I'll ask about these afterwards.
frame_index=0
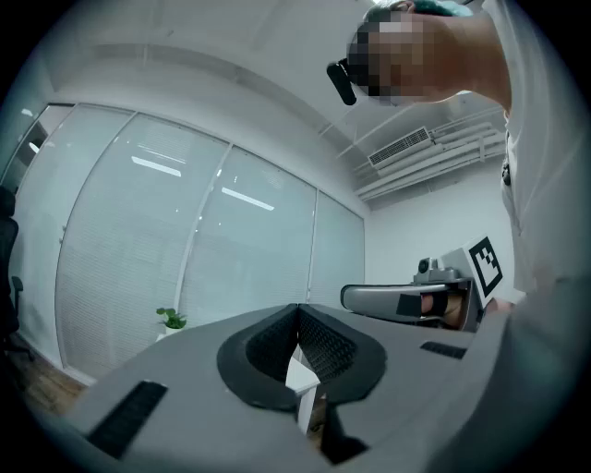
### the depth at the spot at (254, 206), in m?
1.20

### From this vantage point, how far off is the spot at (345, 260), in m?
1.74

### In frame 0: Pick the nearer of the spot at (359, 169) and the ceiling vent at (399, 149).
ceiling vent at (399, 149)

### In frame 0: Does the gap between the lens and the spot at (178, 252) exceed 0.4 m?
Yes.

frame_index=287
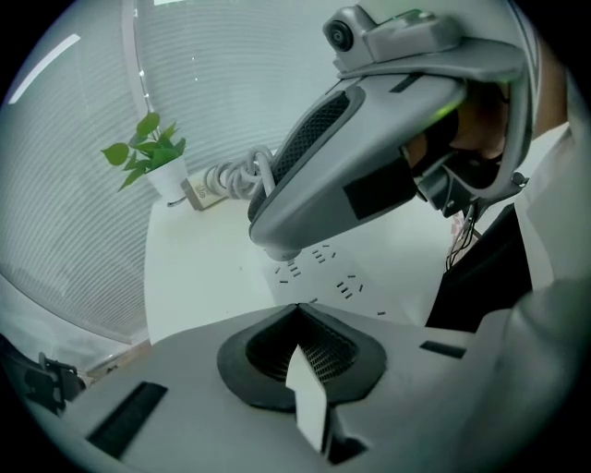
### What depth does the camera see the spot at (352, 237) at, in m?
0.19

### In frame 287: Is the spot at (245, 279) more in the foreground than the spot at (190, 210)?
Yes.

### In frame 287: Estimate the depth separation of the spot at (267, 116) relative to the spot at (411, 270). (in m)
0.28

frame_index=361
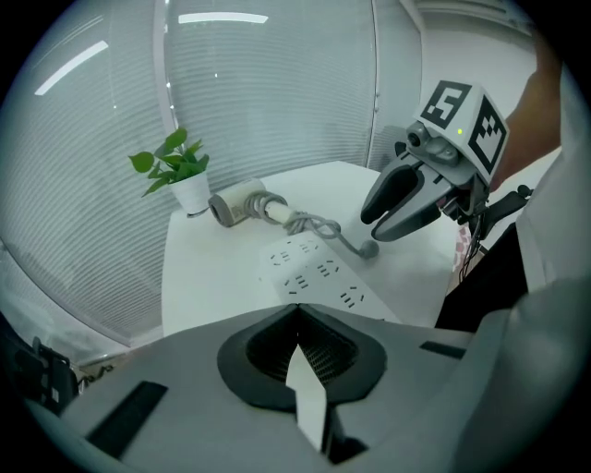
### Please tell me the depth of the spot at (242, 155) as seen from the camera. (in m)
0.47

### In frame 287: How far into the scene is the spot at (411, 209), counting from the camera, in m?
0.23

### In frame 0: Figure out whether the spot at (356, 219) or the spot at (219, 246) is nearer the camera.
spot at (219, 246)

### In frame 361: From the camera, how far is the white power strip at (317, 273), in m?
0.15

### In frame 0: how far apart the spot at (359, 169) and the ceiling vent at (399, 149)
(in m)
0.97

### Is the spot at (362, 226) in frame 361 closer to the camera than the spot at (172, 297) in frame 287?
No.

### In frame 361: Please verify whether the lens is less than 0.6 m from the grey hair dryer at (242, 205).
Yes.

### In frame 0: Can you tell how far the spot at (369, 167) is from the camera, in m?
2.24

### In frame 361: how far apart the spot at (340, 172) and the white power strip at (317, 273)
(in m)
0.52

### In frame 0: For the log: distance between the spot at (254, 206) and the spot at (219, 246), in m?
0.46

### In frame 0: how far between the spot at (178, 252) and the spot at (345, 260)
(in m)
1.74

